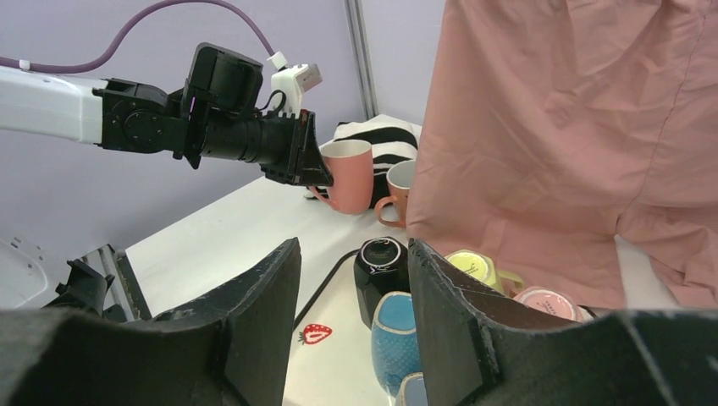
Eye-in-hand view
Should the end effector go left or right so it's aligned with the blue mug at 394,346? Right, I think.
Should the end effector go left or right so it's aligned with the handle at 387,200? Right, I think.
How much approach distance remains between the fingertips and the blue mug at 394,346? Around 3.6 cm forward.
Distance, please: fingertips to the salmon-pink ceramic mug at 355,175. Looks like 39.8 cm.
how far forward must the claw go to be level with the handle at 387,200 The handle at 387,200 is 27.7 cm ahead.
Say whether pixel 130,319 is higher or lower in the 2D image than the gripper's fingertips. In the 2D image, pixel 130,319 appears lower than the gripper's fingertips.
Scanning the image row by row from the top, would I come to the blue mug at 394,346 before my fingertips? No.
